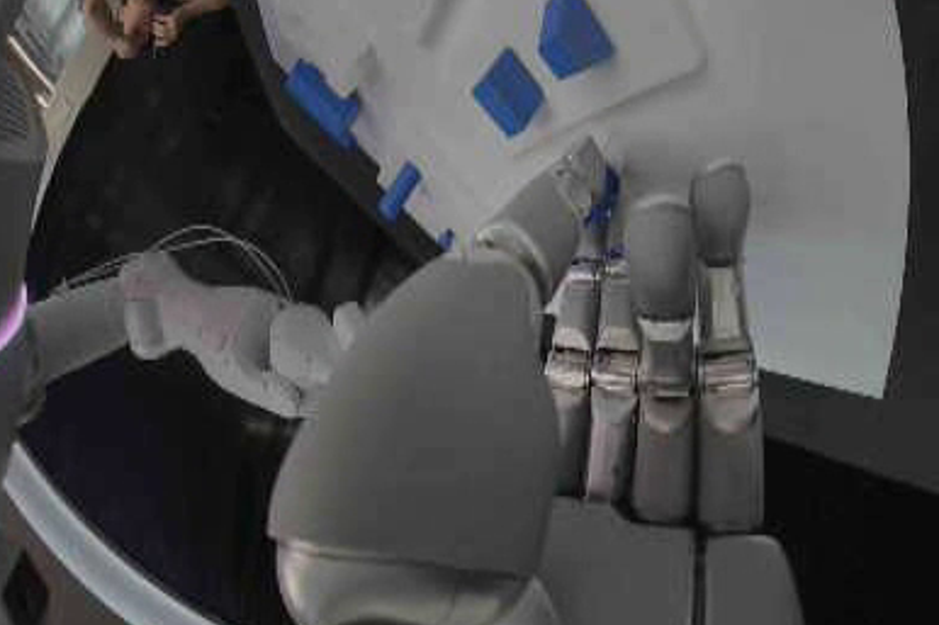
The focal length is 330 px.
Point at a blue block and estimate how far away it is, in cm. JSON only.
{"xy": [572, 40], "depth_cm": 7.5}
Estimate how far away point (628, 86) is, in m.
0.091
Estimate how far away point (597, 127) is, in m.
0.123
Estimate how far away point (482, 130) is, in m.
0.168
